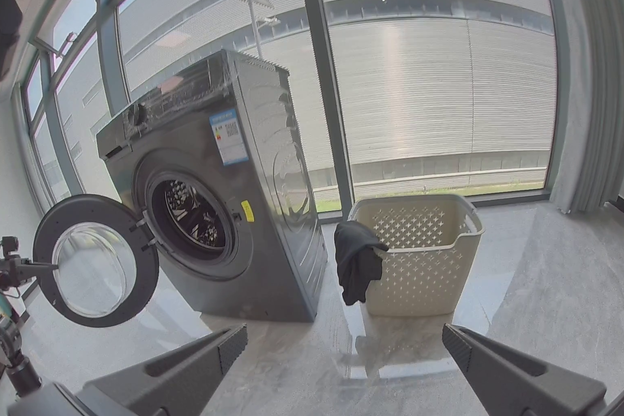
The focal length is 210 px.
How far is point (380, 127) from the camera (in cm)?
107.1
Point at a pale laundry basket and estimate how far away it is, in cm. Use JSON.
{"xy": [432, 234], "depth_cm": 74.7}
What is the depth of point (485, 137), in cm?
104.8
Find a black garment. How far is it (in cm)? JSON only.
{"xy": [359, 265], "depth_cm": 51.4}
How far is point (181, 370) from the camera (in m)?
0.052
